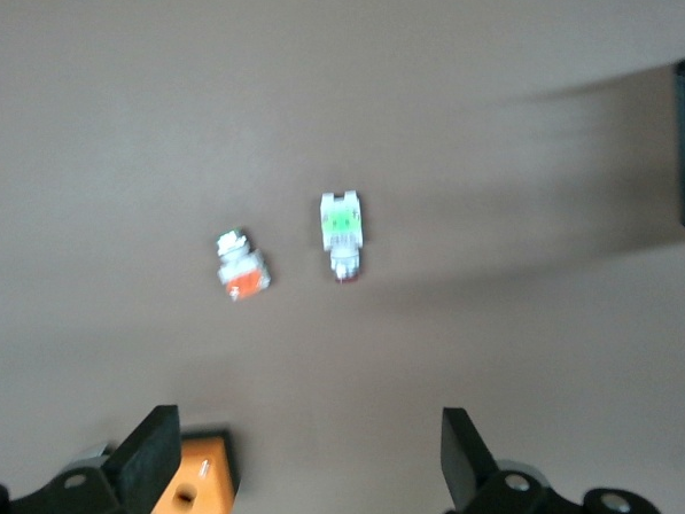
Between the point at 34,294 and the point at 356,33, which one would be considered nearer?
the point at 356,33

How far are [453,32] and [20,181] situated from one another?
447mm

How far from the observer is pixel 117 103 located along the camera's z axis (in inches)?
16.81

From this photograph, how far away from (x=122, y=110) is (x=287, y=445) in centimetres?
38.6

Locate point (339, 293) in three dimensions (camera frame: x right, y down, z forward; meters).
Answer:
(-0.004, 0.037, 0.457)

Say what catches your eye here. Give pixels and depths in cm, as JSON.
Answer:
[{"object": "button", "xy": [243, 271], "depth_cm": 42.7}]

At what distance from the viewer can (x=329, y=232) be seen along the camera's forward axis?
416mm

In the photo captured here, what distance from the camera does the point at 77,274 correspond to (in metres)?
0.456

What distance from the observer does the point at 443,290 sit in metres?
0.455

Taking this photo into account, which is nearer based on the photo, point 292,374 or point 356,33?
point 356,33

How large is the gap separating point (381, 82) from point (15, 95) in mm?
353

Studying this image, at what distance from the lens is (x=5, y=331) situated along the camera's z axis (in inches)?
18.37

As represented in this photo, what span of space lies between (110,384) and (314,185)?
0.310 metres

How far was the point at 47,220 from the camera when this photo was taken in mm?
447

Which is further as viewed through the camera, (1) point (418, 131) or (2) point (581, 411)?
(2) point (581, 411)

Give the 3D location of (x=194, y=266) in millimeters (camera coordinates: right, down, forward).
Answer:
(-152, 10, 453)

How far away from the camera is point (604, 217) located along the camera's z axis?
0.440m

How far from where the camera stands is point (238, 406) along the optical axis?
1.570ft
